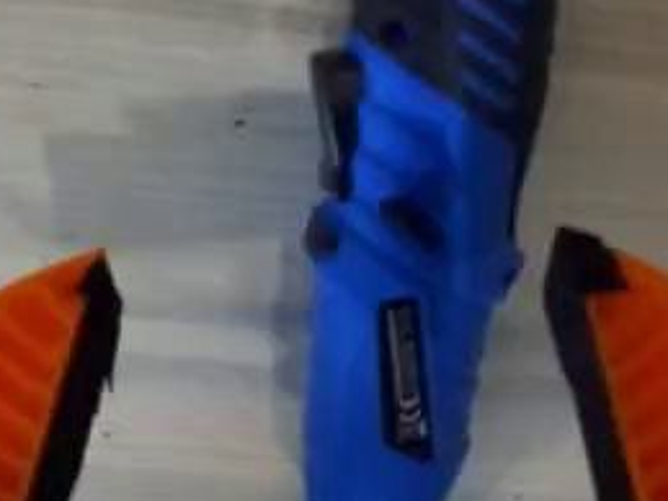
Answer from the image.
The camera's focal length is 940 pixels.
Checking: how far is the screwdriver at (424, 179) from my camera right now, in mm? Return JSON.
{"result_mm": 216}
How far away does the point at (509, 220) sit from the point where this was shot, in mm? Return JSON.
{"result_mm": 232}
Give me the range from the camera to the point at (235, 86). Measure in mm. Return JSON.
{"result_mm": 241}
Between the point at (540, 419) and the point at (282, 153), what's closest to the camera? Return JSON.
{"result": "point at (282, 153)"}
What's the range from the camera to the point at (145, 339), in mm? Return JSON.
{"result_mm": 273}
how far apart the point at (509, 220) and the screwdriver at (424, 179)
Measure in mm. Return JSON.
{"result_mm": 29}
What distance is the point at (11, 148) from the camera at, in mm? Return JSON.
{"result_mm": 243}
What is the depth value of the point at (591, 184), in mm? Return JSON.
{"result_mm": 264}
